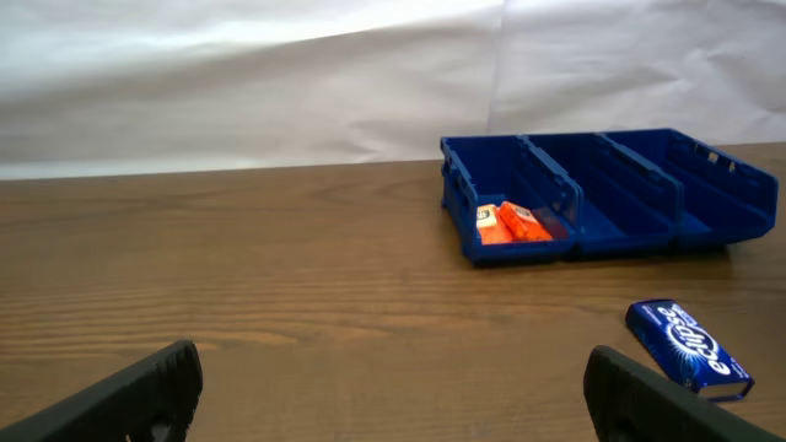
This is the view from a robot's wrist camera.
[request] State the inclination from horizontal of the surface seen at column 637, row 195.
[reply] 87°.
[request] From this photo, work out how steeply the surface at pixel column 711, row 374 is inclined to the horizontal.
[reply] 20°.
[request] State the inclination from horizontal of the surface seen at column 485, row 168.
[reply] 89°.
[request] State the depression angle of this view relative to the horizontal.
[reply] 31°.
